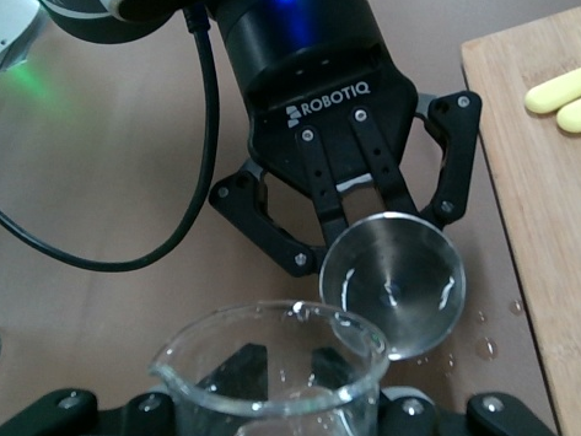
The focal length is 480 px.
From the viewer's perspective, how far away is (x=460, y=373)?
0.264 metres

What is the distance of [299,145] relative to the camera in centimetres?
20.0

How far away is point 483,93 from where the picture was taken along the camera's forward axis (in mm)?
322

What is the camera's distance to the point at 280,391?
0.142m

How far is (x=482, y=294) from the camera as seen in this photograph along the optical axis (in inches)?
10.93

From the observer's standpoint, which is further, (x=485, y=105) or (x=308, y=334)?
(x=485, y=105)

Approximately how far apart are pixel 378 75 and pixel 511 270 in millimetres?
154

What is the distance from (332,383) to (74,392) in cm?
6.5

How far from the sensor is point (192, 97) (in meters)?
0.508

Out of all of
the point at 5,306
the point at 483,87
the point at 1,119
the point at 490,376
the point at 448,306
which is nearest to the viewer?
the point at 448,306

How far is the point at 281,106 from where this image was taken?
20.2cm

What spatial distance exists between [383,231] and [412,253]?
14 mm

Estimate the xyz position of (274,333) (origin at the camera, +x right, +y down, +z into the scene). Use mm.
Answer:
(-5, 35, 146)

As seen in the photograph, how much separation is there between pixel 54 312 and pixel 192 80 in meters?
0.269

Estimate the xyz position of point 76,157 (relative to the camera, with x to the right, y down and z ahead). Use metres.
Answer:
(-0.240, -0.069, 0.549)

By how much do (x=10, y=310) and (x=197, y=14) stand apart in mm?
395

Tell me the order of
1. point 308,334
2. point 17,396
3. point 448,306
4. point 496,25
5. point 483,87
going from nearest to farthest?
point 308,334 → point 448,306 → point 483,87 → point 496,25 → point 17,396

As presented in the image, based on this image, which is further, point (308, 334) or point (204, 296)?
point (204, 296)

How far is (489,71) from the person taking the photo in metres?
0.328

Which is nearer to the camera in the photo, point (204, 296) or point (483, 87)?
point (483, 87)

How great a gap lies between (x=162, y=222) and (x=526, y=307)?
30.4 cm

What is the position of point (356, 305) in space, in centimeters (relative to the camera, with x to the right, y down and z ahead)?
(2.6, 3.3, 18.4)

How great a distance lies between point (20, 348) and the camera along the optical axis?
0.436 meters
